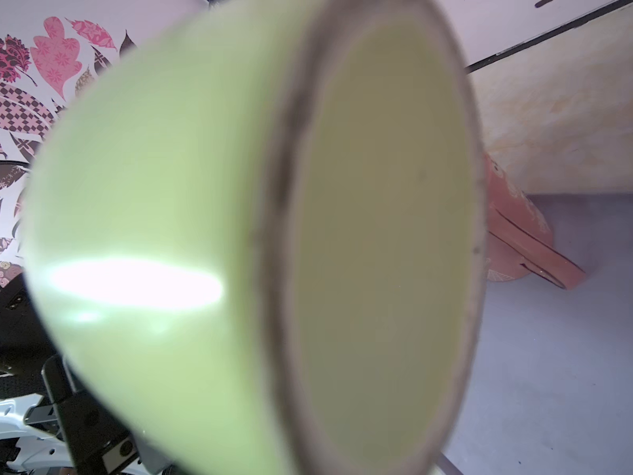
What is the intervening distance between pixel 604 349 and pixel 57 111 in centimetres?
91.3

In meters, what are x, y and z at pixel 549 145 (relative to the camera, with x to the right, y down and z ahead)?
(0.266, -0.099, 0.333)

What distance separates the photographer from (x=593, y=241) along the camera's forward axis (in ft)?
0.857

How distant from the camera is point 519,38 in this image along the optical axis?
44.5 cm

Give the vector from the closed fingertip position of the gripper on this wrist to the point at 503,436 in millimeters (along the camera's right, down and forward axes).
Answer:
(166, 110, 153)

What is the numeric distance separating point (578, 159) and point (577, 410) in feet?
0.736

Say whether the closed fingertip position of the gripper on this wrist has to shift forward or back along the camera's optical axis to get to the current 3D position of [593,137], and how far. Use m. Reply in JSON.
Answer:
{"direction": "forward", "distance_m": 0.205}

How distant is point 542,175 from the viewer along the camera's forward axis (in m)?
0.324

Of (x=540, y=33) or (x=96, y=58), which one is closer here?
(x=540, y=33)

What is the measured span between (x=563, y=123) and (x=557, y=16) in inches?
7.44

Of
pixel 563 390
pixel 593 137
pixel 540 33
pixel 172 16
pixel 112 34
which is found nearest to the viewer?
pixel 563 390

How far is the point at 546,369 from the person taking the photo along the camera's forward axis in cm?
24.8

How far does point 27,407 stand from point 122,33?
0.700 meters

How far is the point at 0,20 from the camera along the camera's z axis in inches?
18.19

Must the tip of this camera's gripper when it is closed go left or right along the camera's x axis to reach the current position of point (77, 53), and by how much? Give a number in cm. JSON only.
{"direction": "left", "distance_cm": 52.6}

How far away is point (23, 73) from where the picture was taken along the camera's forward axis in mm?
490

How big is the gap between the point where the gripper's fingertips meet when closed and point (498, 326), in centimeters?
27.1

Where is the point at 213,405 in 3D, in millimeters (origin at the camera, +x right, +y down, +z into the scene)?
(-20, 30, 51)

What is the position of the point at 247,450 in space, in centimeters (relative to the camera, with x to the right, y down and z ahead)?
(-1.8, 5.1, 6.9)

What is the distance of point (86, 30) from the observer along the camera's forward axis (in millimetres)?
530

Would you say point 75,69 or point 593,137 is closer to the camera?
point 593,137

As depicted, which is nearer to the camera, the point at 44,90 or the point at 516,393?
the point at 516,393

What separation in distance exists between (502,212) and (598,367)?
12.6 centimetres

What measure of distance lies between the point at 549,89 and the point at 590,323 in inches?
11.07

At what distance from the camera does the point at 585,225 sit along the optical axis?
0.271 metres

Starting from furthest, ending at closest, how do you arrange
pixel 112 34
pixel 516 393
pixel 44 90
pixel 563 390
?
pixel 112 34 → pixel 44 90 → pixel 516 393 → pixel 563 390

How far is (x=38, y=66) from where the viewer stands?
1.643 ft
